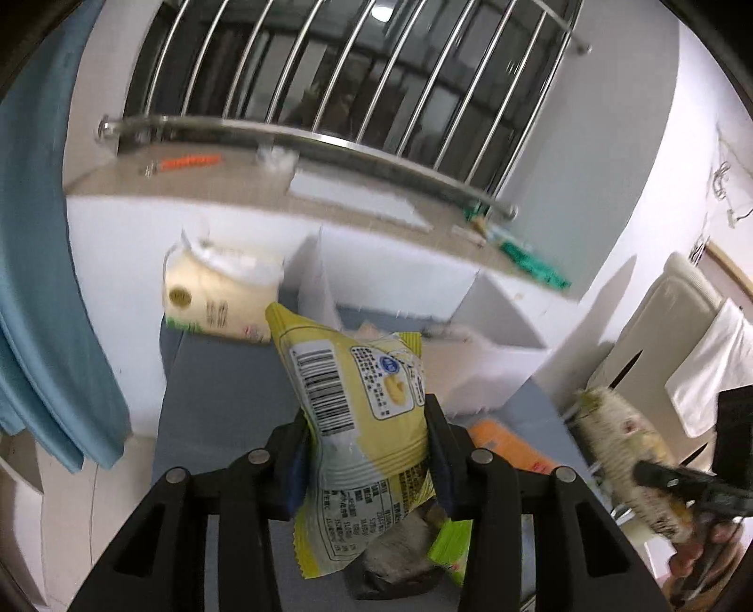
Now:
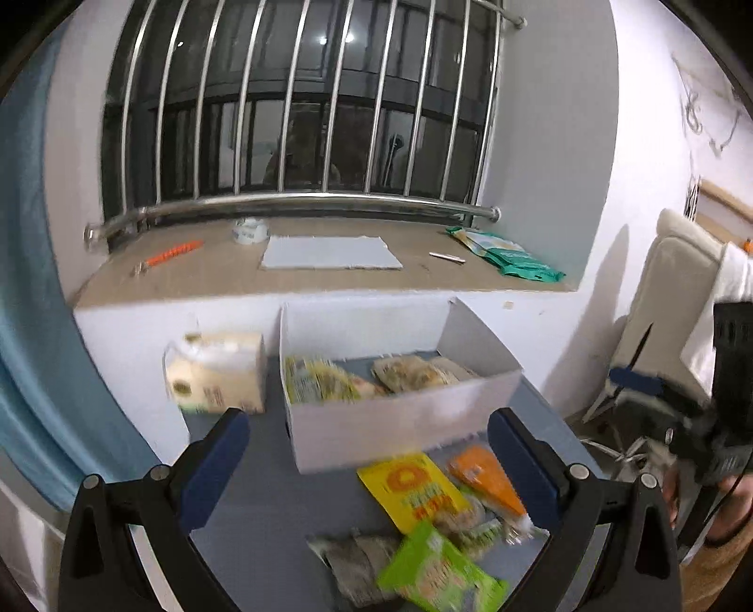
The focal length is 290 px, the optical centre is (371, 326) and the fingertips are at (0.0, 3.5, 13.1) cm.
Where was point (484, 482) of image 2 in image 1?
[503, 455]
